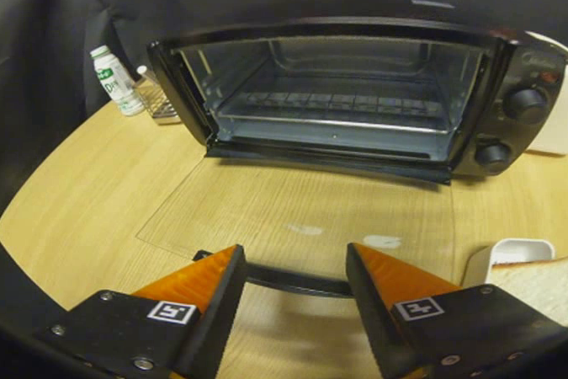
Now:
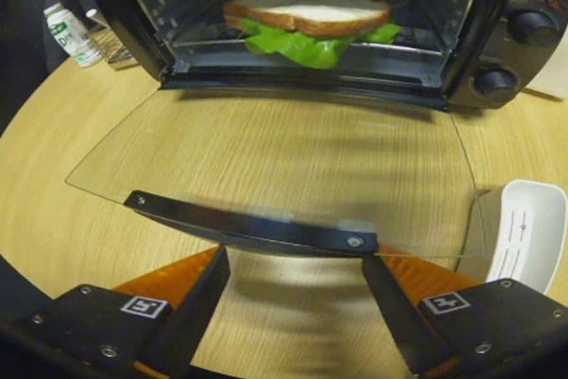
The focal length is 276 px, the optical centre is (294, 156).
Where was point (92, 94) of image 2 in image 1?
[136, 145]
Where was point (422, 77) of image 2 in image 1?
[431, 151]
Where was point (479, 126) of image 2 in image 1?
[481, 191]
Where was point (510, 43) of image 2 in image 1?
[505, 121]
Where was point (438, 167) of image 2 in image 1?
[440, 228]
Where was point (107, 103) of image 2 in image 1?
[151, 156]
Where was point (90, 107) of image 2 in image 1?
[134, 157]
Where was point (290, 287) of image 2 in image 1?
[306, 326]
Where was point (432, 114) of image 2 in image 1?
[438, 185]
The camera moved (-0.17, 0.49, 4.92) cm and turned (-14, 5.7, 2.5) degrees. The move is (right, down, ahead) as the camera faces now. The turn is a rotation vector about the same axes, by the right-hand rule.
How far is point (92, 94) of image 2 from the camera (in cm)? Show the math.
In image 1: (136, 145)
Lens distortion: too large to triangulate
Estimated depth ~ 37.6 cm
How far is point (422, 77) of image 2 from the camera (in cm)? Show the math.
In image 1: (431, 151)
Lens distortion: too large to triangulate
Estimated depth ~ 22.3 cm
